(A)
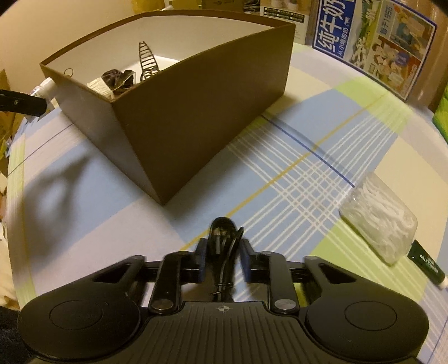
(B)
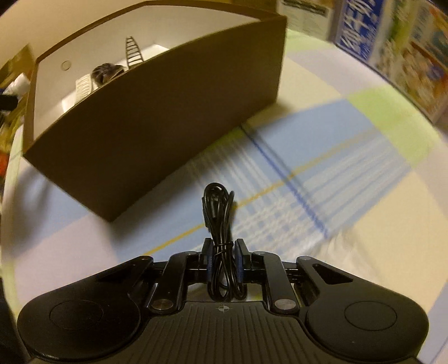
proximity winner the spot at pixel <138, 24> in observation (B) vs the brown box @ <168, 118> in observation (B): brown box @ <168, 118> in observation (B)
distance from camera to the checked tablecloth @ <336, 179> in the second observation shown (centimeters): 19.0
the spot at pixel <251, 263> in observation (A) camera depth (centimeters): 9.5
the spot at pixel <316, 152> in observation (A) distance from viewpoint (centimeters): 22.5
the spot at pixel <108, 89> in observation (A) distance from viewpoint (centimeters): 23.8
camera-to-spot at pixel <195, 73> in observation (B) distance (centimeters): 14.2
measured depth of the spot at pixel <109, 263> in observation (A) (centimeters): 15.9
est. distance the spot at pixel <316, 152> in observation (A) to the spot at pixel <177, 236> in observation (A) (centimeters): 17.9
